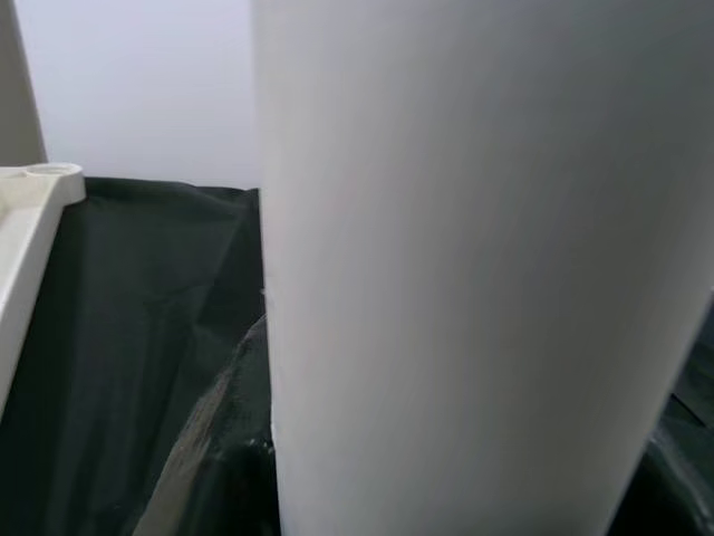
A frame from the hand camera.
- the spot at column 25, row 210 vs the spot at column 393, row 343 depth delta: 36 cm
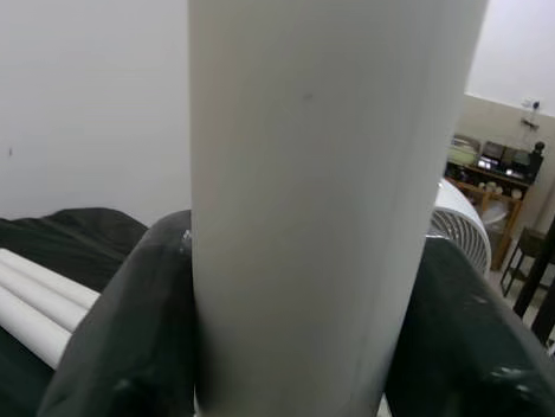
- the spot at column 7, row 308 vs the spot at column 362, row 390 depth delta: 37 cm
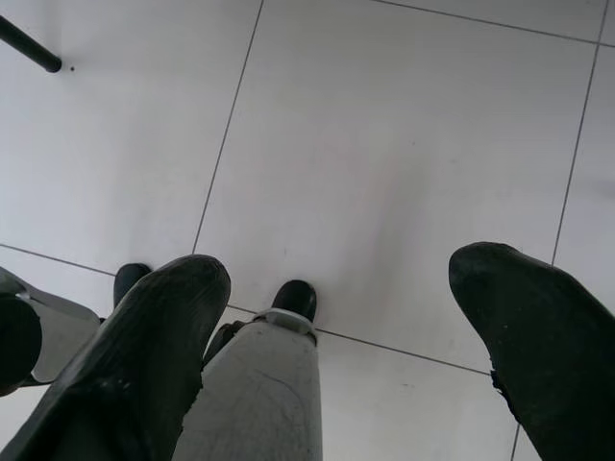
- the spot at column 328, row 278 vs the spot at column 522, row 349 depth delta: 55 cm
